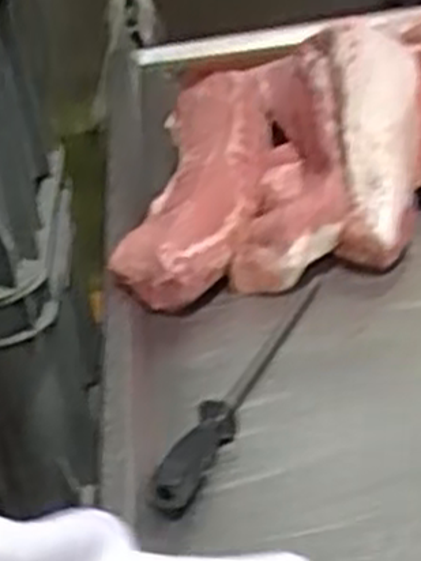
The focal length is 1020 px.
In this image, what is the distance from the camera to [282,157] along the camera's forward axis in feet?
4.30

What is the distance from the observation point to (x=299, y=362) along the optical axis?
98.5 centimetres

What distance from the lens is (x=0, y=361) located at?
0.83 meters

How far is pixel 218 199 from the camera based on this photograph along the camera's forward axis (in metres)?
1.24

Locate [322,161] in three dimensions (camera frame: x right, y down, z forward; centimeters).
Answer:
(13.5, -14.2, 124.7)

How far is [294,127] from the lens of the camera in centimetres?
137.0

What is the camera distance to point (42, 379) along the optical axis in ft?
2.83

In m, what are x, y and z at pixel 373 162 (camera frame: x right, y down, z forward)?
(0.183, -0.130, 1.157)

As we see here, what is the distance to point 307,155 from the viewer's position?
1.27 metres

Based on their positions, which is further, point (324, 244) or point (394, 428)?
point (324, 244)

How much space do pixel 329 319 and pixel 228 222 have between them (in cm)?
20.0

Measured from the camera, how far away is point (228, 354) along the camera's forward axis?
1.02 meters

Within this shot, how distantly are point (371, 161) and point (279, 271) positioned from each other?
6.93 inches

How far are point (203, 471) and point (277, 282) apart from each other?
33.4 cm

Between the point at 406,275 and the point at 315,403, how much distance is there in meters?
0.25

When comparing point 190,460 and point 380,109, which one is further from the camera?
point 380,109

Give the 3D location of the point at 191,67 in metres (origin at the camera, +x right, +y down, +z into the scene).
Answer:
(-0.033, -0.372, 1.849)

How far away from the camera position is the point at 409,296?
3.525 ft

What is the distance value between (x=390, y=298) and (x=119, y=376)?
11.80 inches

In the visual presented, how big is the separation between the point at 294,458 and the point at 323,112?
0.56m
